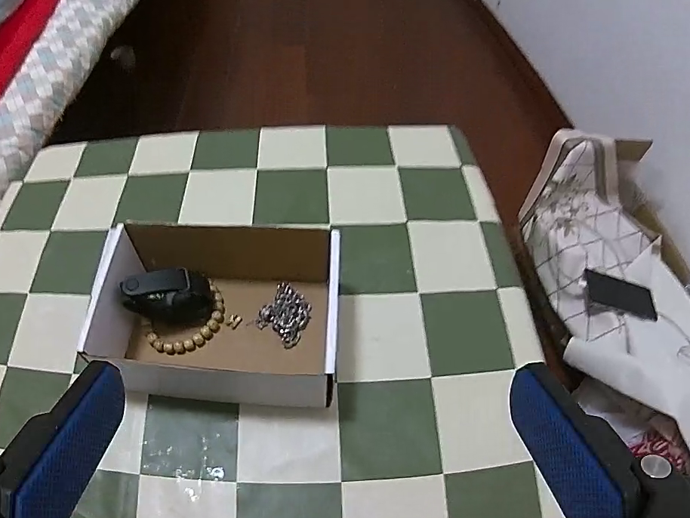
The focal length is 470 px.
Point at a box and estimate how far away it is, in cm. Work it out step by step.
Position in the image: (212, 252)
Edges: (204, 399), (212, 227)
Size in pixels = sqrt((212 - 204)^2 + (399 - 227)^2) = 172 px
Actual size: about 13.2 cm
Depth = focal length * actual size / size in pixels = 470 * 13.2 / 172 = 36.1 cm
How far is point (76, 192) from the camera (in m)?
0.48
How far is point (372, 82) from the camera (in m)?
1.37
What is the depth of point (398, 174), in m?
0.49
